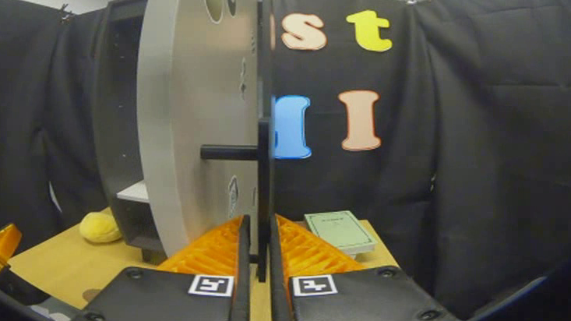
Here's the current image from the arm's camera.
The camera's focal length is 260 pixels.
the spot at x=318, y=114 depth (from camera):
93 cm
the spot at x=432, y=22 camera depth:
74 cm
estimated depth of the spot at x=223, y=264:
9 cm
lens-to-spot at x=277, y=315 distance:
7 cm
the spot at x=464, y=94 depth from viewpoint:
71 cm
